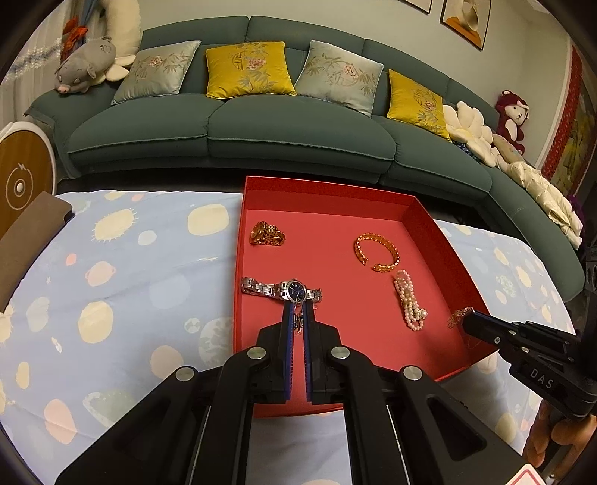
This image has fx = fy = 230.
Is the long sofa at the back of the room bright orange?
No, it's dark green.
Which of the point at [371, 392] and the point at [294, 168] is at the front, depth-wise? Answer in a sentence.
Between the point at [294, 168] and the point at [371, 392], the nearer to the camera turns out to be the point at [371, 392].
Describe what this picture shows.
A black gripper reaches over a red tray holding a watch and several pieces of jewelry on a table with a light blue patterned cloth, with a long sofa, cushions and plush toys behind it.
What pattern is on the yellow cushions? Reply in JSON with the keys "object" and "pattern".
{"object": "yellow cushions", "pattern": "floral"}
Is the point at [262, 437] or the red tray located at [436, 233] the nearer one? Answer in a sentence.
For the point at [262, 437] versus the red tray located at [436, 233], closer to the camera is the point at [262, 437].
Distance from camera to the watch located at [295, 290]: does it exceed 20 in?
No
